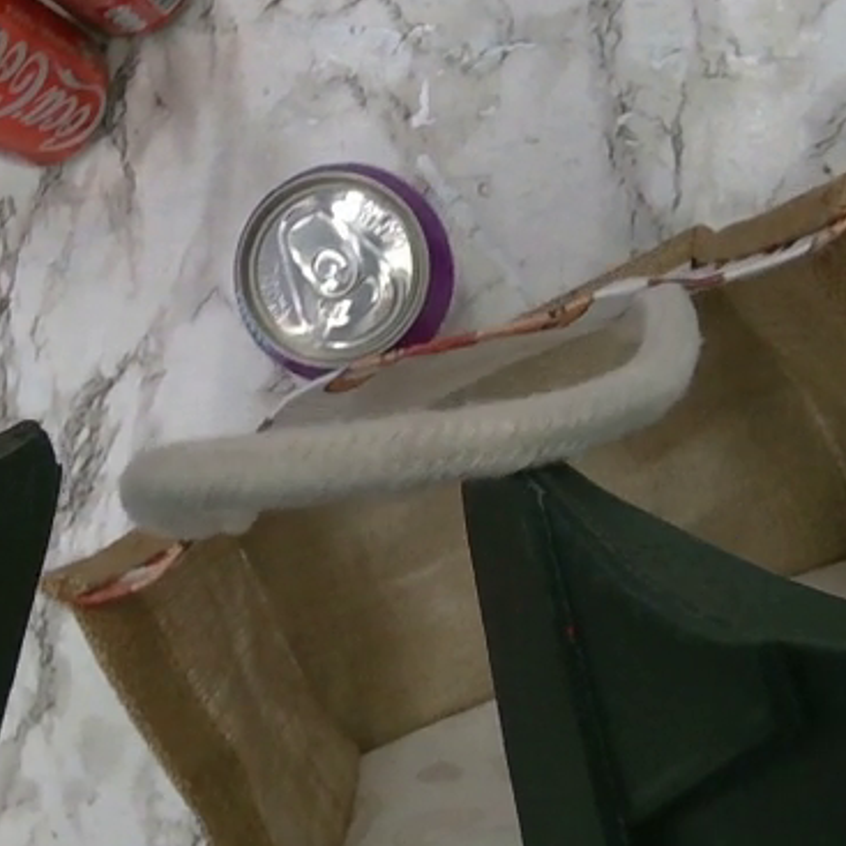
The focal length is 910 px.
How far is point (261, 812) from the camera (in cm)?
24.7
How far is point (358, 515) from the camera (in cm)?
36.2
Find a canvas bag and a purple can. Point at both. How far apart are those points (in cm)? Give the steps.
Canvas bag: pixel (280, 651), depth: about 35.6 cm
Purple can: pixel (346, 273), depth: about 25.0 cm
Gap in the image plane: about 14.4 cm
Depth gap = 35.6 - 25.0 = 10.6 cm
Distance = sqrt(gap in the image plane^2 + depth gap^2) = sqrt(14.4^2 + 10.6^2) = 17.9 cm
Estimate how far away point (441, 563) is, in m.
0.356
